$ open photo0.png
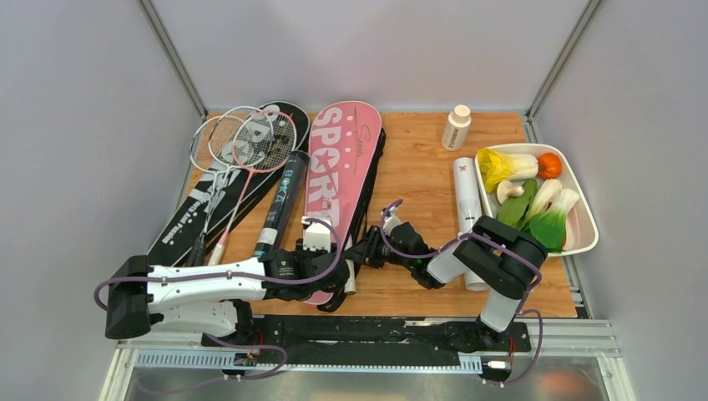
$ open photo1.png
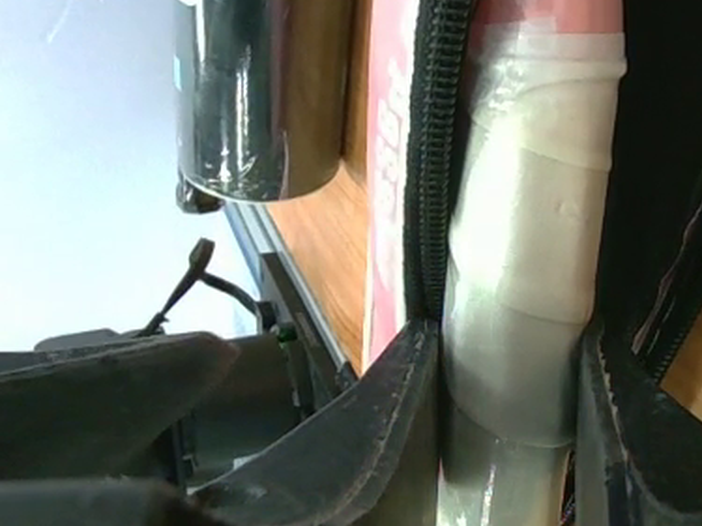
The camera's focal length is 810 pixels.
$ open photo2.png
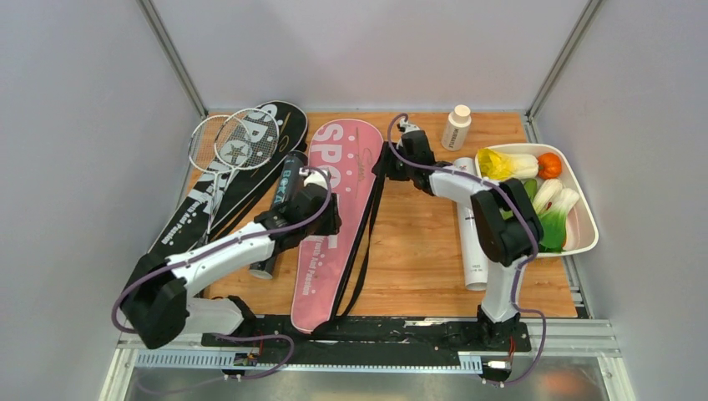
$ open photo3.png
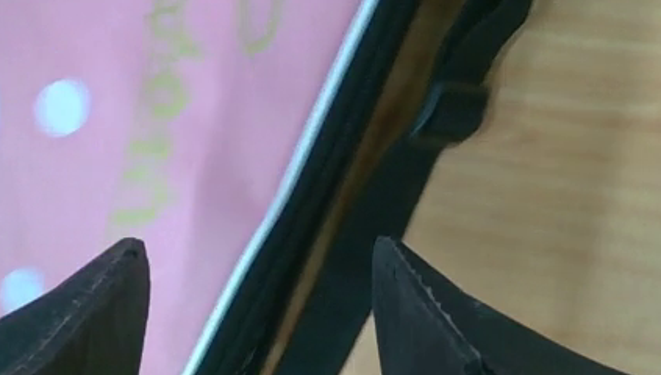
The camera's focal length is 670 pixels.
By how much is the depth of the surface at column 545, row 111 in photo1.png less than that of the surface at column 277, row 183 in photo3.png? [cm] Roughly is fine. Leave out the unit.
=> 8
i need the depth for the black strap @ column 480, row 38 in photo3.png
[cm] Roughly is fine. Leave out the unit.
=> 18
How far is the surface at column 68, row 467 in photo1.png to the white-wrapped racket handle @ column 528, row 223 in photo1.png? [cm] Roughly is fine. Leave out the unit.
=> 15
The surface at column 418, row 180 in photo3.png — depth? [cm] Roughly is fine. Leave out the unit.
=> 19
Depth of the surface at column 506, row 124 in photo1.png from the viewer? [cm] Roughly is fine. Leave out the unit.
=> 11
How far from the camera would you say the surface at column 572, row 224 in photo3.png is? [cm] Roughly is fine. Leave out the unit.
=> 18
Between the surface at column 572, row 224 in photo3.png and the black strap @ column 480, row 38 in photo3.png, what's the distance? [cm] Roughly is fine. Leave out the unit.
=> 5
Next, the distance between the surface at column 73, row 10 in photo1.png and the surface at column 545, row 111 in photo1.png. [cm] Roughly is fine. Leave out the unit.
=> 59
